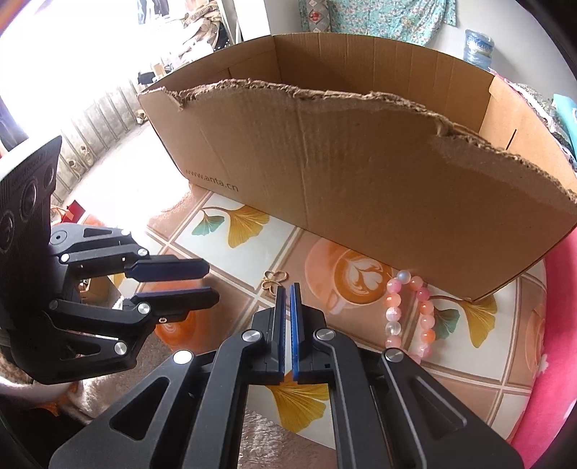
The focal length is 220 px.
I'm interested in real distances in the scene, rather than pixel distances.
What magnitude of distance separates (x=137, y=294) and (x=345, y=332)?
126mm

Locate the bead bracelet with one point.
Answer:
[411, 314]

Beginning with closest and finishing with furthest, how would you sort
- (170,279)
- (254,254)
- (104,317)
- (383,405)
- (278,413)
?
(383,405) → (104,317) → (278,413) → (170,279) → (254,254)

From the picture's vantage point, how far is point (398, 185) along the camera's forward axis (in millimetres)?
85

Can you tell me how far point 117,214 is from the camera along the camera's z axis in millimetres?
221

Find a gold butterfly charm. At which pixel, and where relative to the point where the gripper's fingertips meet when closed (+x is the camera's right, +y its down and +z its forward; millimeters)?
(274, 280), offset (-9, -8, 21)

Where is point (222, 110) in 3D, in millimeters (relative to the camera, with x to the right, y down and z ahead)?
(-34, -69, 102)

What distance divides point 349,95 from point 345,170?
3.8 centimetres

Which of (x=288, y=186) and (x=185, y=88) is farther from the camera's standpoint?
(x=185, y=88)

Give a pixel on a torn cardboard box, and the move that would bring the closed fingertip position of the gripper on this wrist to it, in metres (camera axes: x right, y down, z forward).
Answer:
[361,173], offset (0.033, -0.066, -0.036)

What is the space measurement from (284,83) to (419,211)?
302 millimetres

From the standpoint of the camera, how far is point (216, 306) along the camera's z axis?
0.477 ft

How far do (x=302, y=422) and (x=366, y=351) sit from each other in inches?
2.86

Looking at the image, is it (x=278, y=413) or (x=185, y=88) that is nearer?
(x=278, y=413)

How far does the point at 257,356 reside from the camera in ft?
0.239

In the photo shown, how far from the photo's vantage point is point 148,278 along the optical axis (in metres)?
0.130

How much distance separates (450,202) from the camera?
0.241 feet

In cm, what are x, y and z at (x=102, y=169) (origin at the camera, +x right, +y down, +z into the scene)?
(-159.5, -60.5, 137.4)

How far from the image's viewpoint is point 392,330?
11.5 cm

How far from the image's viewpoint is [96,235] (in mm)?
126
